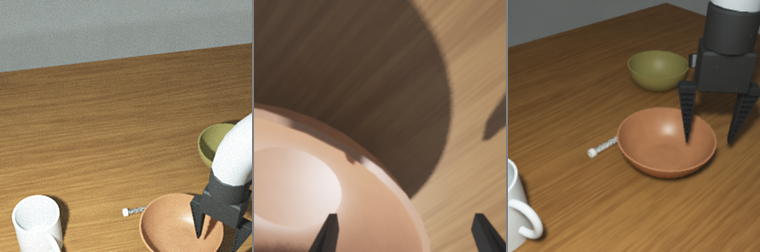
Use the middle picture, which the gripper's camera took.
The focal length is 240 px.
Give me the depth of point (414, 187). 14.7 cm
Give me the range from the camera to the bowl @ (302, 186). 14.2 cm
how far away is point (410, 184) from the camera in this shot 14.6 cm
distance the bowl @ (302, 186) and point (410, 184) 6.5 cm
checking depth order, point (337, 69) or point (499, 171) nearer the camera? point (337, 69)
Quick one: depth of point (273, 75)? 11.5 cm
